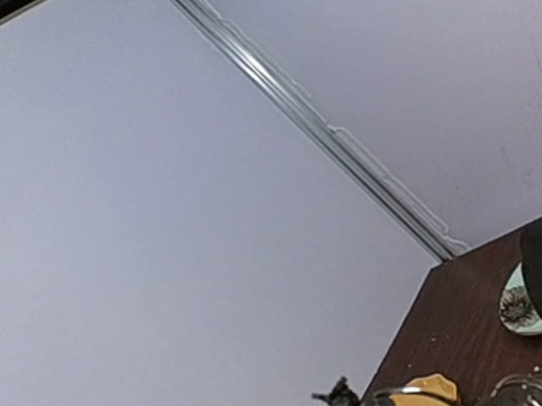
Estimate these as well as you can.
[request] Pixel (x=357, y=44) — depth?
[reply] The depth is 0.808 meters.
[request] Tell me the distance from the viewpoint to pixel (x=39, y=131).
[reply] 0.766 meters or so.
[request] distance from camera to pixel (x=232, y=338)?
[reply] Pixel (x=232, y=338) sits about 0.767 meters away.
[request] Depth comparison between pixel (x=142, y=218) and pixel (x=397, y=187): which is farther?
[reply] Pixel (x=397, y=187) is more distant.
